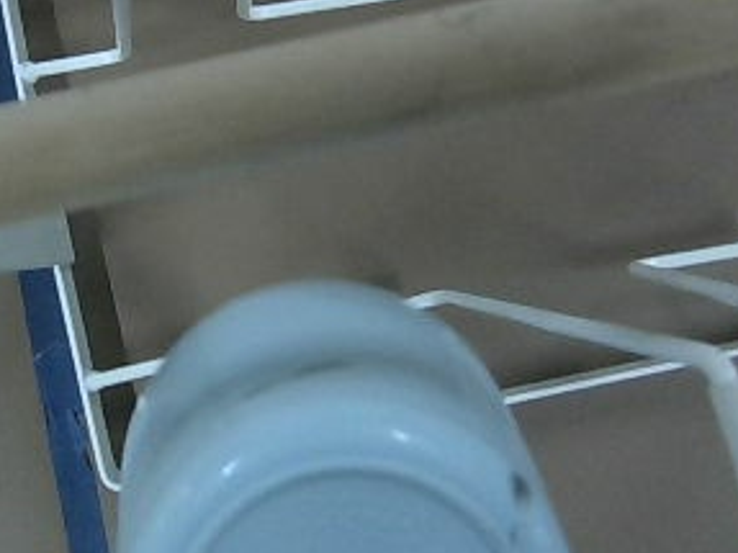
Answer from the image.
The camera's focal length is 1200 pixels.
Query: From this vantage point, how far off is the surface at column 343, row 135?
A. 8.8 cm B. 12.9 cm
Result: B
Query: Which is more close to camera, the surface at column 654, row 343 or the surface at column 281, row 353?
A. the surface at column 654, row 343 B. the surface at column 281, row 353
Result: B
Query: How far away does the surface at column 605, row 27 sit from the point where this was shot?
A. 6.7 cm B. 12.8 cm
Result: B
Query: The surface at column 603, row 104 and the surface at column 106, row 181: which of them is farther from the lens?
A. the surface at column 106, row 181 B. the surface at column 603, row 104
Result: B
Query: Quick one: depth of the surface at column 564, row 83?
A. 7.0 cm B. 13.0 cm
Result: B
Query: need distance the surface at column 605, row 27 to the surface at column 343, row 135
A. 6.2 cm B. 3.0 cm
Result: B
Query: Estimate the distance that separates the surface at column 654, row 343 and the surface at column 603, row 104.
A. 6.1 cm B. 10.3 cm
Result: A
